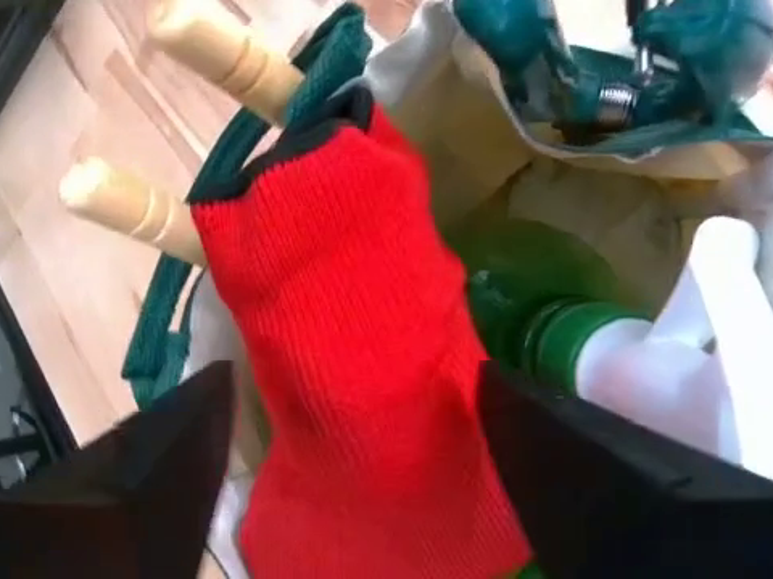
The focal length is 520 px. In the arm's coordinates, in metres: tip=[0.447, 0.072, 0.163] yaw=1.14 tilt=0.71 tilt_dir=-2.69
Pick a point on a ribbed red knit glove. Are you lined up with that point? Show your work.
Ribbed red knit glove: pixel (353, 322)
Where the gripper would land if lowered vertically: (366, 378)
Error right in the picture ≈ -0.001 m
Error up in the picture ≈ 0.012 m
Picture right, in the arm's axes = (cos(yaw), sin(yaw)) = (cos(1.14), sin(1.14)) = (0.418, 0.909)
Picture up, in the arm's axes = (-sin(yaw), cos(yaw)) = (-0.909, 0.418)
Move = error right * picture right + error up * picture up = -0.001 * (0.418, 0.909) + 0.012 * (-0.909, 0.418) = (-0.011, 0.004) m
Goal = tip + move = (0.447, 0.072) + (-0.011, 0.004) = (0.436, 0.076) m
Distance to move = sqrt((-0.011)^2 + 0.004^2) = 0.012 m
Lined up (within 0.02 m)? 0.012 < 0.02, so yes
